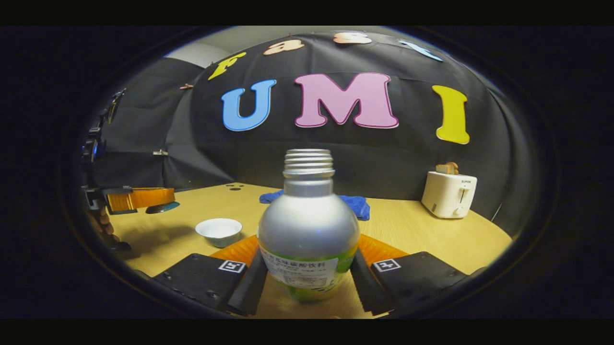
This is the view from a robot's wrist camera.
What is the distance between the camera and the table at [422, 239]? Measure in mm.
240
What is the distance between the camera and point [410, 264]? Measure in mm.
61
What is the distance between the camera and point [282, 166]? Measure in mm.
646
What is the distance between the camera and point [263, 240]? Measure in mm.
82
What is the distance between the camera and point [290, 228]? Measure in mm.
76
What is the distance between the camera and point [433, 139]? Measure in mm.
414
